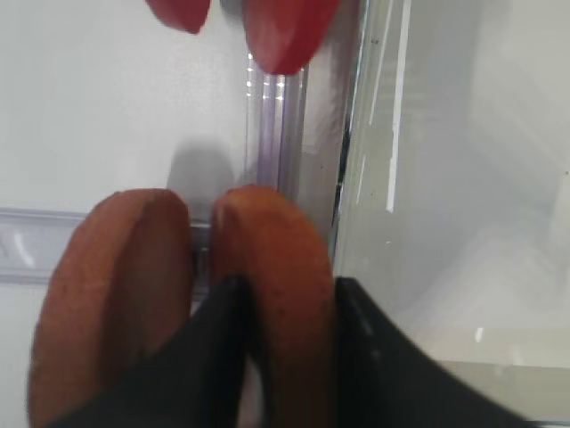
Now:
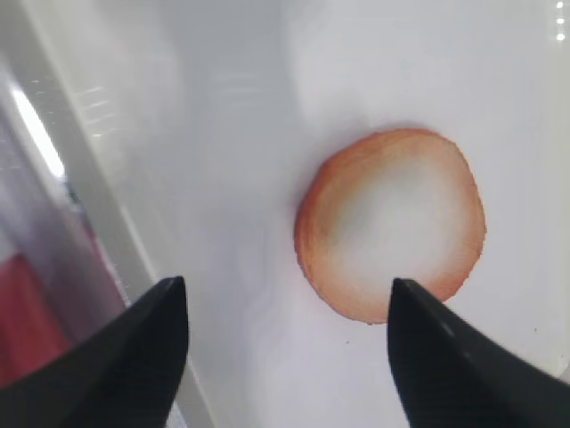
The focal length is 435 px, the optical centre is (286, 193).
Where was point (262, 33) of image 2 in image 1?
out of view
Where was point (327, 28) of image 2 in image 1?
out of view
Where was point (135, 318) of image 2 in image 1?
on the gripper
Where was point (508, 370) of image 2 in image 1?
on the gripper
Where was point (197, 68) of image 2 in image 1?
out of view
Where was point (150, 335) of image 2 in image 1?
on the gripper
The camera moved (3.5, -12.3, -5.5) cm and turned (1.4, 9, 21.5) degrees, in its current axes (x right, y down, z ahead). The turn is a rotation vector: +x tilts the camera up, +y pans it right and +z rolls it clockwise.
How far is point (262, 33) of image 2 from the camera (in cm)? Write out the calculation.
Match in image 1: out of view, so can't triangulate
Depth by eye: about 18.3 cm
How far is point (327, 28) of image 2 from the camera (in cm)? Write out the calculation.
Match in image 1: out of view, so can't triangulate
Depth by eye: about 18.9 cm
